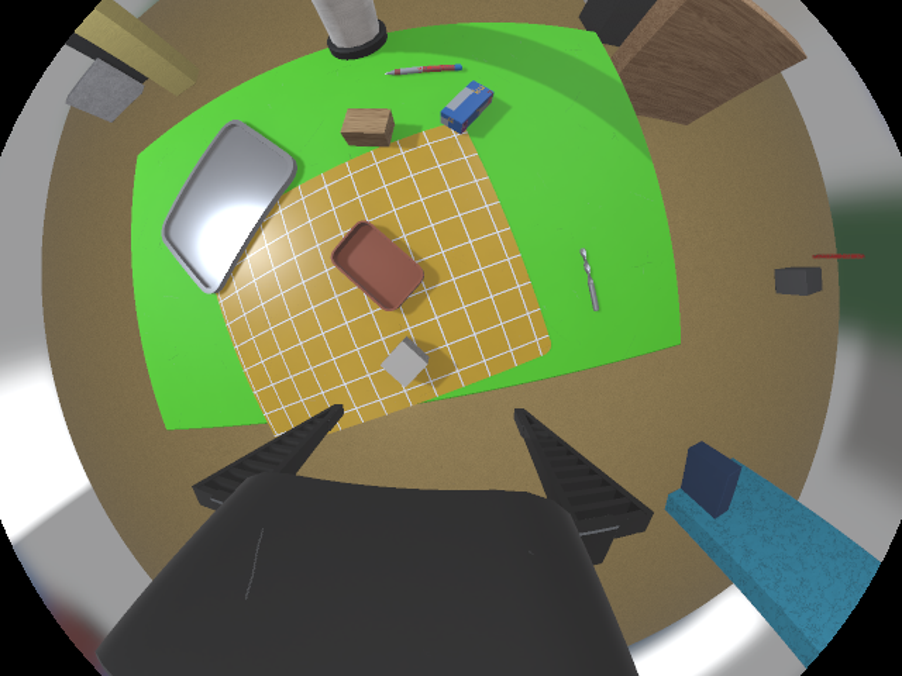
Query: Determine whether the box at (465,107) is within 20 cm of the end-effector fingertips. Yes or no?
Result: No
Query: Determine whether the pen is within 70 cm of the end-effector fingertips. Yes or no?
Result: Yes
Query: Determine whether the cube at (405,362) is within 12 cm of the end-effector fingertips. Yes or no?
Result: No
Query: Determine whether the drill bit is within 17 cm of the end-effector fingertips. Yes or no?
Result: No
